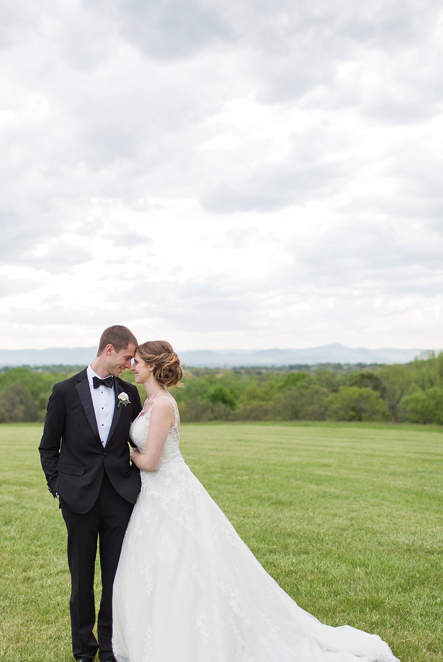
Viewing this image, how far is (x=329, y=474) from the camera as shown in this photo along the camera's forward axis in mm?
15735

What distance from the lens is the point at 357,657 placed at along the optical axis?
15.1 ft

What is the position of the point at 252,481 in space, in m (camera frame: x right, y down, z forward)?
(0.89, 4.32, 14.73)

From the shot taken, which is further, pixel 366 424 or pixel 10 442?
pixel 366 424

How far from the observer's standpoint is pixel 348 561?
7.85 metres

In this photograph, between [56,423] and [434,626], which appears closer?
[56,423]

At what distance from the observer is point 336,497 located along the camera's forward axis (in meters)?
12.6

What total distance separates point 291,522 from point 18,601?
5548 mm

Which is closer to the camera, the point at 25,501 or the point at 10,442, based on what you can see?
the point at 25,501

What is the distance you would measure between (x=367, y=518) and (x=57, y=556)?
6.22 metres

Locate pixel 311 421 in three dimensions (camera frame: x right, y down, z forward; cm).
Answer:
(783, 792, 4489)

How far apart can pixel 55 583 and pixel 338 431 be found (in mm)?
26150

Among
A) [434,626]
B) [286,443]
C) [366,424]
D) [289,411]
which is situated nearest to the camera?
[434,626]

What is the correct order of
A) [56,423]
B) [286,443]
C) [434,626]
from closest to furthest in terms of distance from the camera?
[56,423]
[434,626]
[286,443]

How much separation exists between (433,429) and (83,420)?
105 feet

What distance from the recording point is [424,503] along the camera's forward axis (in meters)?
12.1

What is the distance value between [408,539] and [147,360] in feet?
22.3

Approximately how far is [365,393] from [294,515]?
51.4m

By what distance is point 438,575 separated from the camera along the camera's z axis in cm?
731

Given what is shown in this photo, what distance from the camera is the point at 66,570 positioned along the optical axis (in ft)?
24.6

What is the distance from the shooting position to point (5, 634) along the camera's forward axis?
17.7 feet

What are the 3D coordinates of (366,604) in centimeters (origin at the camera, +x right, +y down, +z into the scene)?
(177, 334, 624)

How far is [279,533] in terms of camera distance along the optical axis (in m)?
9.41
